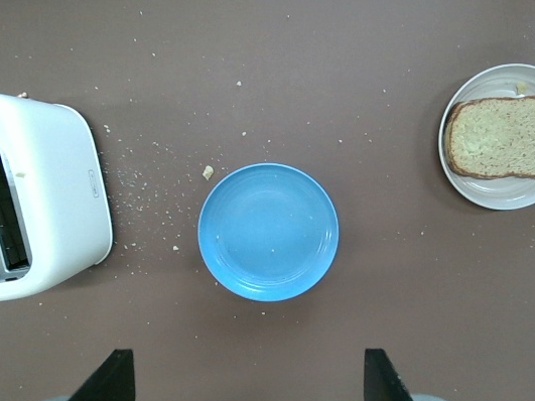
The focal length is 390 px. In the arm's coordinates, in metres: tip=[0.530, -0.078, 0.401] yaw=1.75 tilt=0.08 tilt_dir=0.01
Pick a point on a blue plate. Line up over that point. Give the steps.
Blue plate: pixel (268, 228)
Spot straight below the gripper: (271, 207)
Gap right in the image ≈ -0.006 m
Gap up in the image ≈ -0.031 m
Image right, in the arm's axes = (cos(yaw), sin(yaw)) = (cos(1.75), sin(1.75)) = (-0.178, 0.984)
Image up, in the arm's axes = (-sin(yaw), cos(yaw)) = (-0.984, -0.178)
Move = gap right · image right + gap up · image up = -0.006 · (-0.178, 0.984) + (-0.031) · (-0.984, -0.178) = (0.032, 0.000) m
Target = tip + move = (0.530, -0.078) + (0.032, 0.000) = (0.562, -0.078) m
Length of the move = √(0.032² + 0.000²) = 0.032 m
Lined up to begin with (within 0.02 m)? 0.032 ≥ 0.02, so no
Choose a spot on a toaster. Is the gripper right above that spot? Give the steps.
Toaster: pixel (24, 152)
Spot straight below the gripper: (271, 207)
Gap right in the image ≈ -0.249 m
Gap up in the image ≈ 0.086 m
Image right, in the arm's axes = (cos(yaw), sin(yaw)) = (cos(1.75), sin(1.75)) = (-0.178, 0.984)
Image up, in the arm's axes = (-sin(yaw), cos(yaw)) = (-0.984, -0.178)
Move = gap right · image right + gap up · image up = -0.249 · (-0.178, 0.984) + 0.086 · (-0.984, -0.178) = (-0.040, -0.260) m
Target = tip + move = (0.530, -0.078) + (-0.040, -0.260) = (0.490, -0.338) m
Length of the move = √((-0.040)² + (-0.260)²) = 0.263 m
Lined up (within 0.02 m)? 0.263 ≥ 0.02, so no
